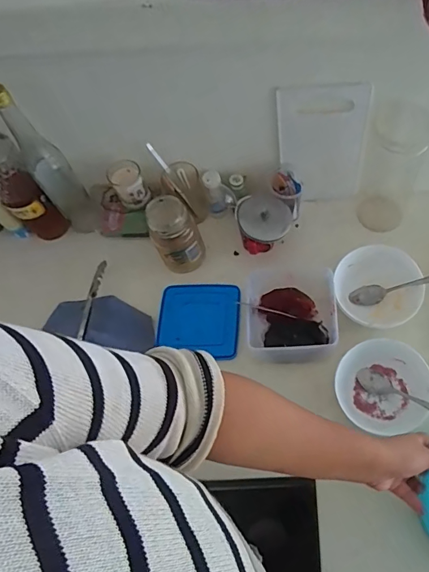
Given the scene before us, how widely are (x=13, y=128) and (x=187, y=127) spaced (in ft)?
0.797

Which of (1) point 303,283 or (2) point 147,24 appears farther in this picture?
(1) point 303,283

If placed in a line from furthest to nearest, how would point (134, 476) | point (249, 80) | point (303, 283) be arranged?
1. point (303, 283)
2. point (249, 80)
3. point (134, 476)

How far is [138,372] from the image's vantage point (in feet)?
1.098

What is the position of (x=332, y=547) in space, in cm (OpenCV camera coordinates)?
(16.2, 36.3, 52.7)

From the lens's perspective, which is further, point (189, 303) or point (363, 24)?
point (189, 303)

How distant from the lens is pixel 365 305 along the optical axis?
2.235 feet

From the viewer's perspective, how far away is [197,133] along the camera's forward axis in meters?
0.720

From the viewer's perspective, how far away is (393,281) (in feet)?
2.234

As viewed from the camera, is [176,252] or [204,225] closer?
[176,252]

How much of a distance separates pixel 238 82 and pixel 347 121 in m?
0.174

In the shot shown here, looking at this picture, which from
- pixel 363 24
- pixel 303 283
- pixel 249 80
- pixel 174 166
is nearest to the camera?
pixel 363 24

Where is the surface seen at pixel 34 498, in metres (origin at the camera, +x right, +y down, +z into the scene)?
(-0.078, 0.096, 0.197)

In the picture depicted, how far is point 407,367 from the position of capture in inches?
24.06

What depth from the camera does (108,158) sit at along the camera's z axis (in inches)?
30.30

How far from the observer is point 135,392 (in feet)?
1.042

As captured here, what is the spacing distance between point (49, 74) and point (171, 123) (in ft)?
0.542

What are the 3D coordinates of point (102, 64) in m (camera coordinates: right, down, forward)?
(-0.135, -0.280, 0.618)

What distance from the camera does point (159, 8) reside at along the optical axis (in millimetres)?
543

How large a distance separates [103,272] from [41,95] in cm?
28.3

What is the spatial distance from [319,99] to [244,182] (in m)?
0.194

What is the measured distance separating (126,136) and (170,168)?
86 mm

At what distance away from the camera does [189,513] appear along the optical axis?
0.251 meters
